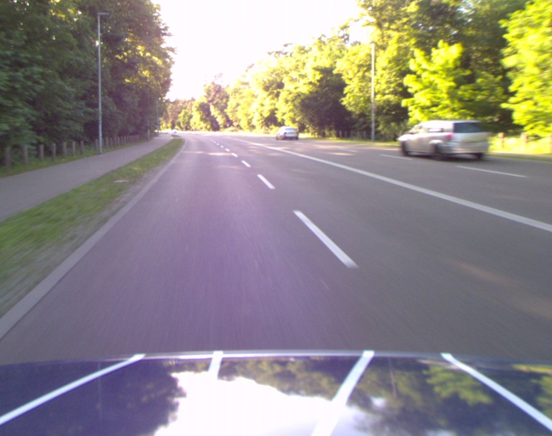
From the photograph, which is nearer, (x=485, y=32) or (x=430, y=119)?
(x=430, y=119)

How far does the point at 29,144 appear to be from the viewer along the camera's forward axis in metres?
17.1

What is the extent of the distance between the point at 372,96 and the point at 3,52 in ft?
107

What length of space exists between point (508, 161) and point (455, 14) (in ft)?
87.1

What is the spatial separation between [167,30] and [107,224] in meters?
44.0

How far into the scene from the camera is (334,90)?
49.0 meters

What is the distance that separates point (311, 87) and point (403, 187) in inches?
1672

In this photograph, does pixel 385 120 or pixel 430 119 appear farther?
pixel 385 120

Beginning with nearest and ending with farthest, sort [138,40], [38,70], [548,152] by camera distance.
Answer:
[38,70] < [548,152] < [138,40]

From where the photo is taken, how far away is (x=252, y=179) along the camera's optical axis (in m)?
13.7

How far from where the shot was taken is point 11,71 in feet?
48.8

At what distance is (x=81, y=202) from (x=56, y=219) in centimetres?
186

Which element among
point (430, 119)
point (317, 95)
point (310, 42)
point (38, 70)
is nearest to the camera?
point (38, 70)

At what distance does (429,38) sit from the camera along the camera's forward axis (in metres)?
36.8

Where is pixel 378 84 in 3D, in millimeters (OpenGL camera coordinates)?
(9423, 12579, -41647)

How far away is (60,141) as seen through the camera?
852 inches

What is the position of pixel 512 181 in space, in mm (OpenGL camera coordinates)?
(5794, 1025, -12020)

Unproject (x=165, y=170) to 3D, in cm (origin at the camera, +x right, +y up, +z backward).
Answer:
(-442, 185, -1708)

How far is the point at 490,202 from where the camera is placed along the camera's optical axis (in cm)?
932

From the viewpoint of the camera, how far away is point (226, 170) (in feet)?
53.5

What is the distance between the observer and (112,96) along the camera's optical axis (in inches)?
1342

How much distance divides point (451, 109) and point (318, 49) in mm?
36242

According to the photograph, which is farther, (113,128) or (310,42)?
(310,42)
